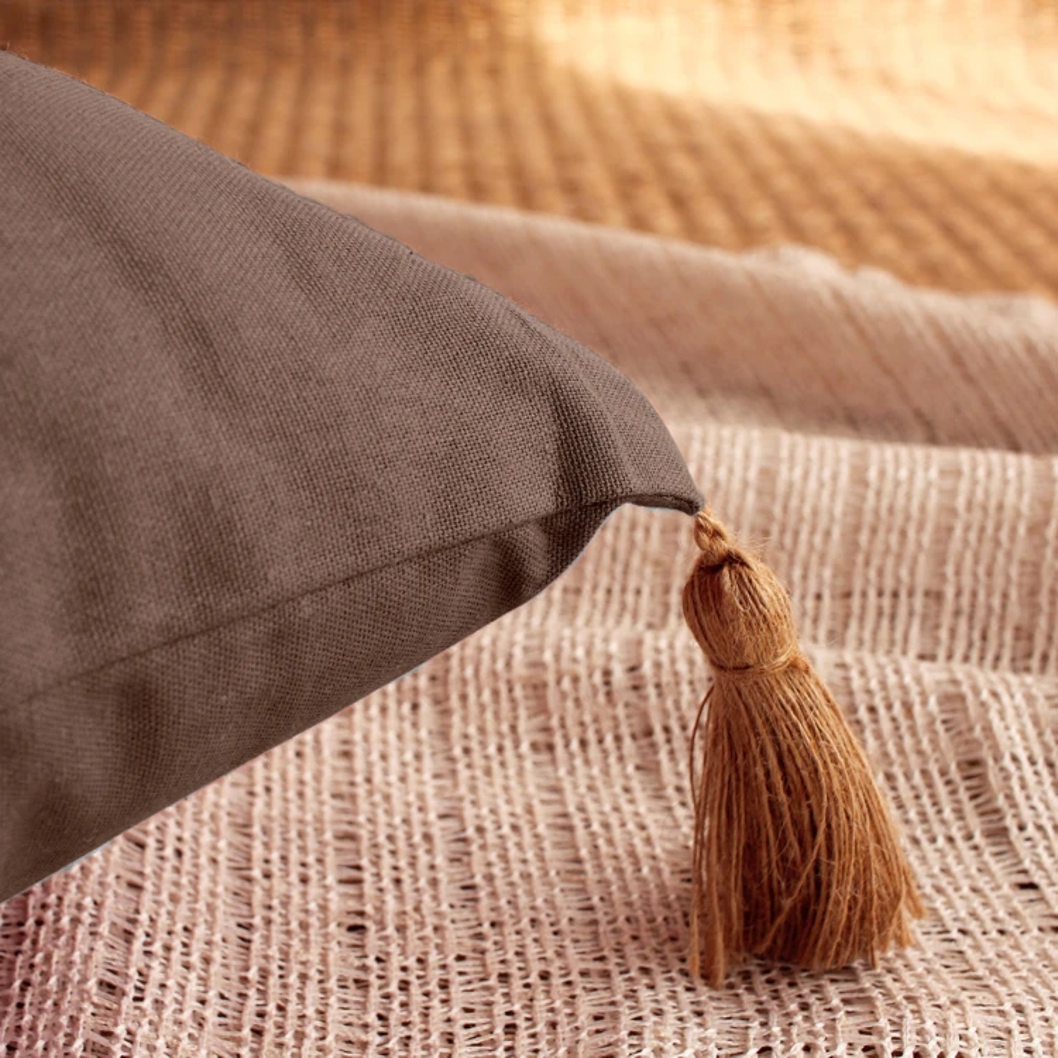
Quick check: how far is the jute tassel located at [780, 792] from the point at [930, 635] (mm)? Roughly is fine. Roughly 117 mm.
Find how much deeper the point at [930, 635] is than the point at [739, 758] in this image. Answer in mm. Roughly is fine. Roughly 102 mm.
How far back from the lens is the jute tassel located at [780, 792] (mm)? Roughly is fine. Roughly 328 mm.
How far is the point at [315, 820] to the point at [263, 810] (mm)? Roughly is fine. Roughly 11 mm.
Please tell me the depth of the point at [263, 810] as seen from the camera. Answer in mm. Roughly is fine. Roughly 385 mm.
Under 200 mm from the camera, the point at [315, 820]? Nope.
